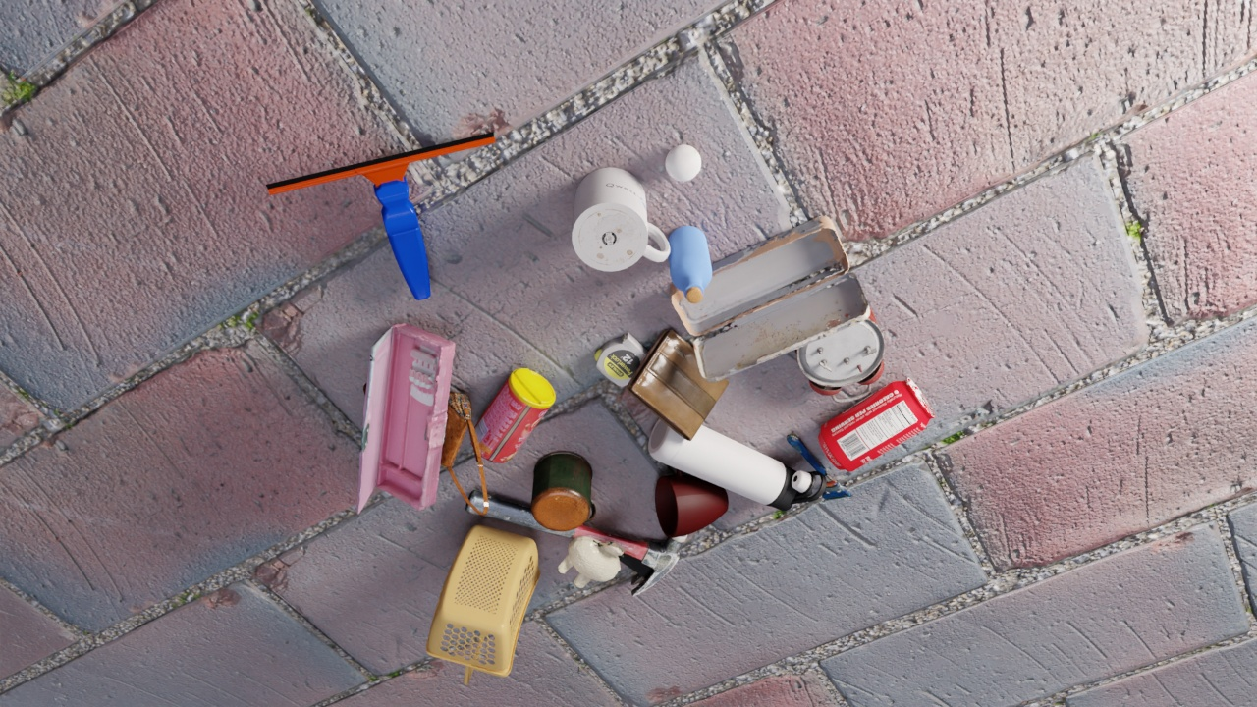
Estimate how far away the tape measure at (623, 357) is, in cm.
117.3
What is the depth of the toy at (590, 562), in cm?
131.0
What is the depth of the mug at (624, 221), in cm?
102.2
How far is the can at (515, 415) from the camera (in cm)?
119.4
